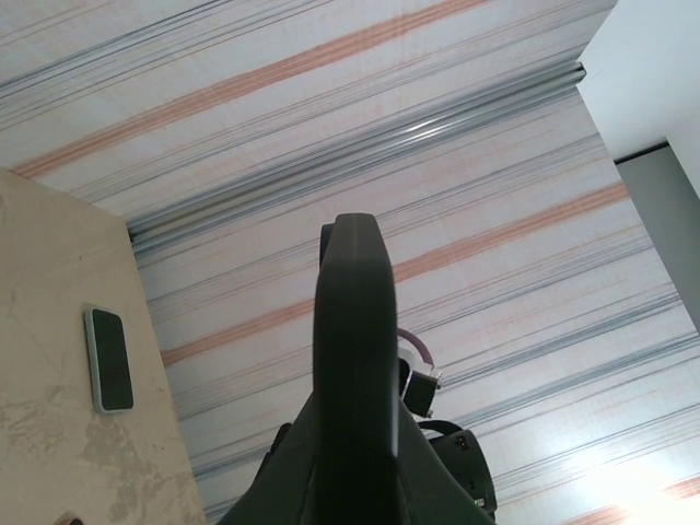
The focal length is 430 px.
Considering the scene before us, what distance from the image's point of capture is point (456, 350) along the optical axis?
0.799m

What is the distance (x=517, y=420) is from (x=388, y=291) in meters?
0.819

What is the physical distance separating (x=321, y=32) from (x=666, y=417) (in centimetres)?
85.8

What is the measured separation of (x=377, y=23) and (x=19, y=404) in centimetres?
61.0

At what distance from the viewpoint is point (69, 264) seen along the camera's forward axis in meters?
0.611

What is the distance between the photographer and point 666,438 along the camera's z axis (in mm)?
750

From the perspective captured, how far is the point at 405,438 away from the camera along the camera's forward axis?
7.3 centimetres

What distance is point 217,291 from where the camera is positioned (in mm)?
848

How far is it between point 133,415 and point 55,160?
1.252 feet

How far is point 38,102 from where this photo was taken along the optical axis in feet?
1.552

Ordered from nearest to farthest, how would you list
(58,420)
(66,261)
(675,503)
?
(58,420) → (66,261) → (675,503)

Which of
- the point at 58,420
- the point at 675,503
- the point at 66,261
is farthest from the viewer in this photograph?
the point at 675,503

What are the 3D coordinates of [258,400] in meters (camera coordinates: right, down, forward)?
(-0.166, 0.268, 0.810)

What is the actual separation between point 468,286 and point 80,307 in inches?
25.57

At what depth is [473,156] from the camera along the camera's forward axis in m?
0.853

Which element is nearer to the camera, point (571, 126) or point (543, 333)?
point (543, 333)

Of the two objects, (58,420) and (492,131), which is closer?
(58,420)

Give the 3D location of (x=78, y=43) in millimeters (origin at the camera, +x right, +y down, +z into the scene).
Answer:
(-266, -215, 420)

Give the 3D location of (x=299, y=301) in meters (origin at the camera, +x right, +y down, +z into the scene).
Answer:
(-0.091, 0.081, 0.834)

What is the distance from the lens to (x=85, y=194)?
0.686 m

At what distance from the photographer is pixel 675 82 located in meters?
1.539

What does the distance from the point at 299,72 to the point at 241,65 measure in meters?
0.087

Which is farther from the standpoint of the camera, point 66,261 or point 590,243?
point 590,243
